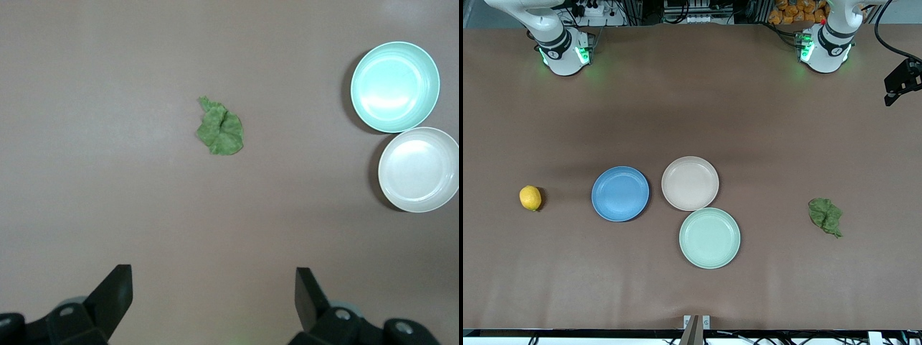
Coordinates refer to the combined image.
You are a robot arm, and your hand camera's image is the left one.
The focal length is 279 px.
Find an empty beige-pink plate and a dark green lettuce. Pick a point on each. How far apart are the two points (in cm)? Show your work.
Empty beige-pink plate: pixel (418, 168), depth ~ 64.9 cm
Dark green lettuce: pixel (221, 127), depth ~ 64.2 cm
Gap across the image ~ 47.2 cm
Depth gap = 64.9 - 64.2 = 0.7 cm
Straight-line distance = sqrt(gap across the image**2 + depth gap**2) = sqrt(47.2**2 + 0.7**2) = 47.2 cm
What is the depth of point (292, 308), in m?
0.70
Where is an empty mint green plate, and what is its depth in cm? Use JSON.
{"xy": [395, 86], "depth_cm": 63.5}
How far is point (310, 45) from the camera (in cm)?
63.2
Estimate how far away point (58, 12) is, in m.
0.63
